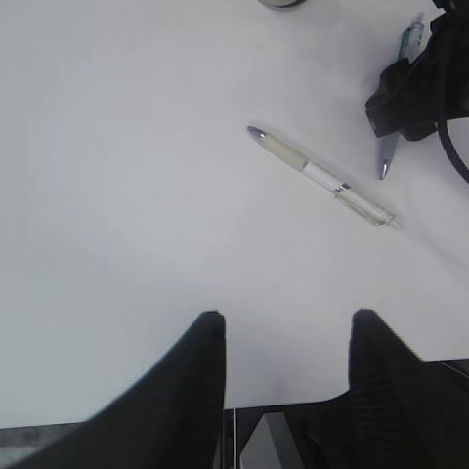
forward distance from the jaw tips along the gripper's pointing direction to the pen at 348,195 = 26.2 cm.
the pen at 348,195 left-right offset relative to the gripper = 5.1 cm to the right.
